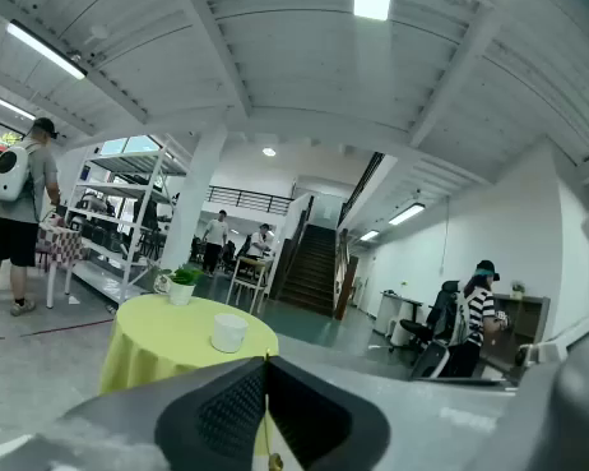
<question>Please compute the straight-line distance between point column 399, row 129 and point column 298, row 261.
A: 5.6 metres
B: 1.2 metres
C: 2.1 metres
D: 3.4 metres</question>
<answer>D</answer>
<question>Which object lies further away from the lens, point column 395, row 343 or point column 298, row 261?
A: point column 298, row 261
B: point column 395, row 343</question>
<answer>A</answer>
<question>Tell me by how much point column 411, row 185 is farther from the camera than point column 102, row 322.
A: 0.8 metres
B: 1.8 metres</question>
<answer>B</answer>
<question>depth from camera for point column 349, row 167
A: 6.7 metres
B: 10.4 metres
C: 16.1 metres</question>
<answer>A</answer>
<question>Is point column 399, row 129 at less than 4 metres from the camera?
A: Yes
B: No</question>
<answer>A</answer>
